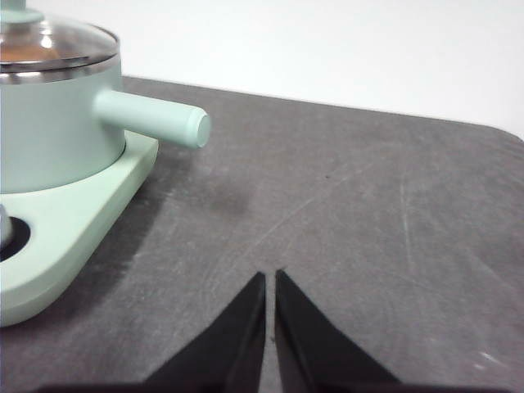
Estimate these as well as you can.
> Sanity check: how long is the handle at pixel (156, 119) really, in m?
0.087
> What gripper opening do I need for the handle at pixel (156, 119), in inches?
1.1
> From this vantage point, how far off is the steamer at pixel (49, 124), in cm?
25.6
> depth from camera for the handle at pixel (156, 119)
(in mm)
268
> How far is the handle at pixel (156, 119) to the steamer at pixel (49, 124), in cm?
7.1
